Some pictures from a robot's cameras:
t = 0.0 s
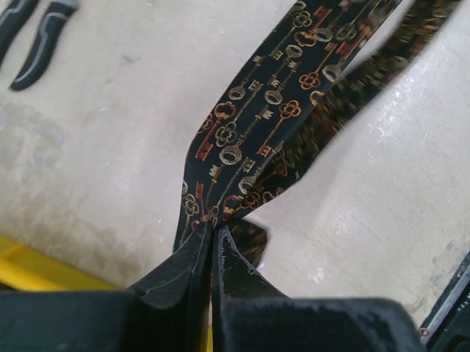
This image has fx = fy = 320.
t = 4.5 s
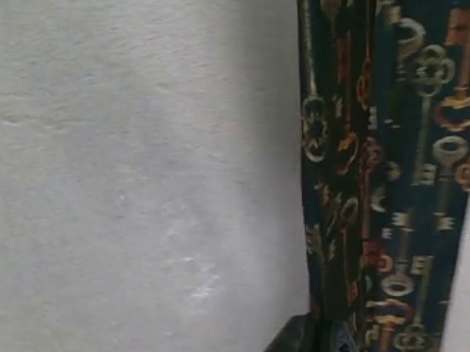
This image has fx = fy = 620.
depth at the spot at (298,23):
14.7cm
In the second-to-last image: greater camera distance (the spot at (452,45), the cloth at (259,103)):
the spot at (452,45)
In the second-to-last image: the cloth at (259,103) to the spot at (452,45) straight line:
21.4cm
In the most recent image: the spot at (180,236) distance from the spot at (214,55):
5.1cm
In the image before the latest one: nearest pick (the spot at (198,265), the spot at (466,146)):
the spot at (198,265)
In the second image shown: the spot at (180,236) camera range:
17.7cm
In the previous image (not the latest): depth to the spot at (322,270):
31.7cm
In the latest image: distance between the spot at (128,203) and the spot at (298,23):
6.6cm
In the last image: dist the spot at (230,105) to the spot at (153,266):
5.3cm
